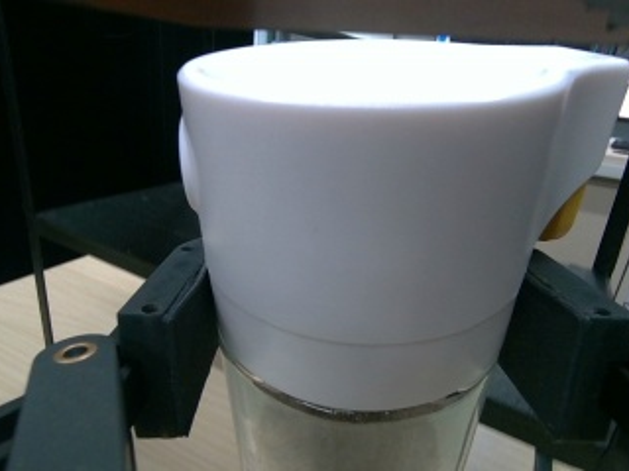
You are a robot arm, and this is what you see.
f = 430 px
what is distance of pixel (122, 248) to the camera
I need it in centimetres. Somewhere near 24.8 cm.
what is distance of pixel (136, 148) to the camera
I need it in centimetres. Somewhere near 145.0 cm.
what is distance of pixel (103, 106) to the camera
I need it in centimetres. Somewhere near 133.3 cm.
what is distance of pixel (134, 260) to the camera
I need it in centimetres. Somewhere near 23.8 cm.
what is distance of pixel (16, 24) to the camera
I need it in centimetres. Somewhere near 110.5 cm.
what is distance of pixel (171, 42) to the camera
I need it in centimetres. Somewhere near 136.1 cm.
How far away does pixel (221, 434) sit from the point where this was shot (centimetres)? Close to 30.5 cm.
